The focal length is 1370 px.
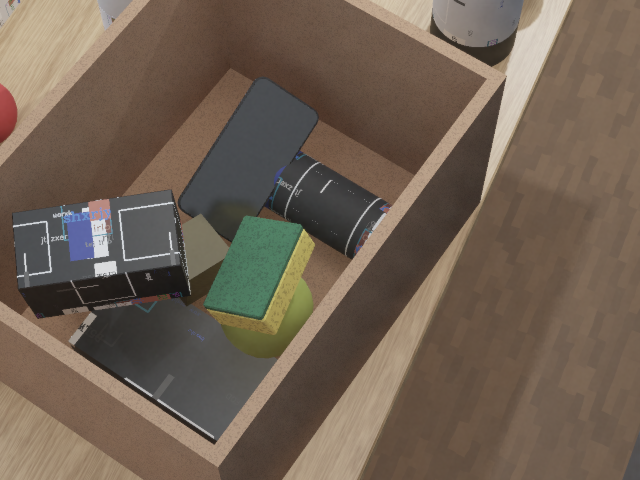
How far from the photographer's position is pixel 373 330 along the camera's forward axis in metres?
1.198

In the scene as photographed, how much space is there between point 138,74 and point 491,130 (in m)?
0.314

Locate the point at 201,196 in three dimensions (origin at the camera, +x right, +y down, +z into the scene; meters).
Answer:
(-0.108, -0.040, 1.249)

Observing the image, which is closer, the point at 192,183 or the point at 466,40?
the point at 192,183

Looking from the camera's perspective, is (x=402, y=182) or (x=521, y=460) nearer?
(x=402, y=182)

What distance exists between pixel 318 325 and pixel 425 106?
0.280m

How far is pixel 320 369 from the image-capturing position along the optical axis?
1.096 meters

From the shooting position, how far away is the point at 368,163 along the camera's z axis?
4.376ft

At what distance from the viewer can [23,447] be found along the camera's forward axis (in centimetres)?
121.0

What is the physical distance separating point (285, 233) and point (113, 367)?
0.680 feet

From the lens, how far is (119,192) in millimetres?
1310

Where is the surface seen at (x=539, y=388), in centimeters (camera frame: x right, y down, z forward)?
(32.1, 21.7, 200.1)

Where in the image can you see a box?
[173, 361]

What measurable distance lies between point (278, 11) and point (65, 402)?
39.6cm

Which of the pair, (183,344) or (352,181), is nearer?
(183,344)

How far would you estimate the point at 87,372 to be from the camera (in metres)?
1.007

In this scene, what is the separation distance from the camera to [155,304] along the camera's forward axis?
1.222 meters

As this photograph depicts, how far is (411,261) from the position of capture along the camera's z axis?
118.3 centimetres
